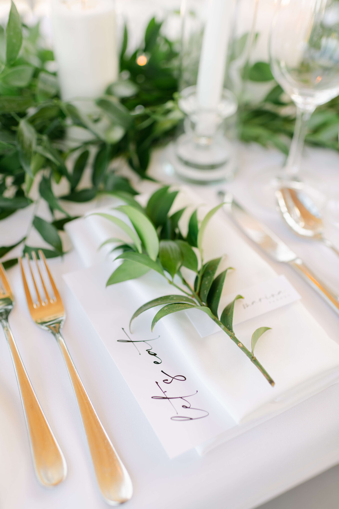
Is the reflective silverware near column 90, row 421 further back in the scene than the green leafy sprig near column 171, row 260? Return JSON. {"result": false}
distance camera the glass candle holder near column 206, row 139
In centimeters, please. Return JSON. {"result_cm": 54.0}
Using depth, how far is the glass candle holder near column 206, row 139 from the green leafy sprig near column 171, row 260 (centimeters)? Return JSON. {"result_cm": 21.7}
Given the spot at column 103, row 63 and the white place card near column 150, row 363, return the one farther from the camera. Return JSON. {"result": "spot at column 103, row 63"}
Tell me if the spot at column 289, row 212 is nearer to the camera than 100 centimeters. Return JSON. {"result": true}
